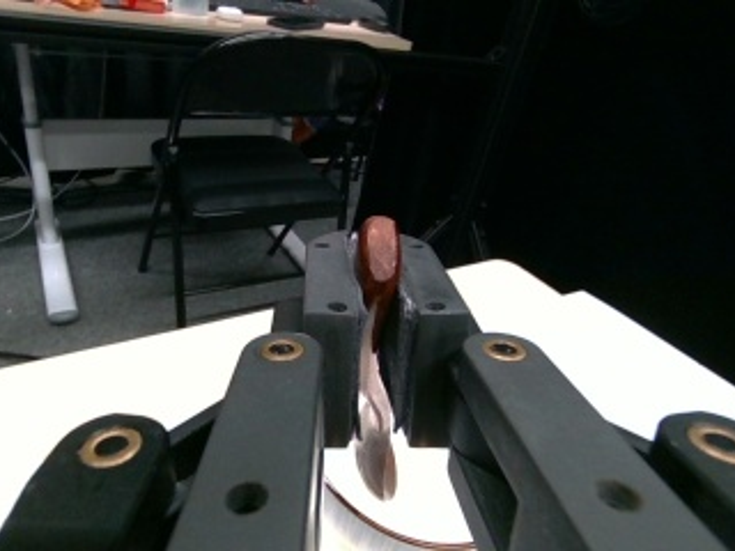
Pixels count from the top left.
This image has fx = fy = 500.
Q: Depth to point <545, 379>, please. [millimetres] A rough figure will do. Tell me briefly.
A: 71 millimetres or so.
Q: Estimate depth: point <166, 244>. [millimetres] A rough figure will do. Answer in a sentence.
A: I'd estimate 1581 millimetres.
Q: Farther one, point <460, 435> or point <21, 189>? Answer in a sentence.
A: Point <21, 189> is more distant.
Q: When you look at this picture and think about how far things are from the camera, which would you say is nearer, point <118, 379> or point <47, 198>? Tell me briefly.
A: Going with point <118, 379>.
